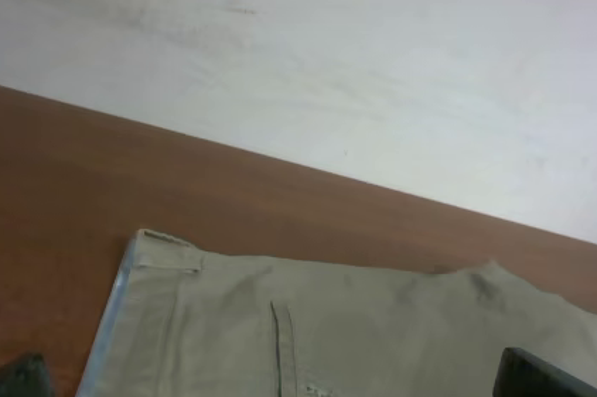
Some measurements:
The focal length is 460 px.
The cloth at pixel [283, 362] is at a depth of 12.9 inches.
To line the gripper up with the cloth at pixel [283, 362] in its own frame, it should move 0.2 inches right and 6.6 inches down.
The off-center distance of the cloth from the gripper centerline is 0.2 inches right.
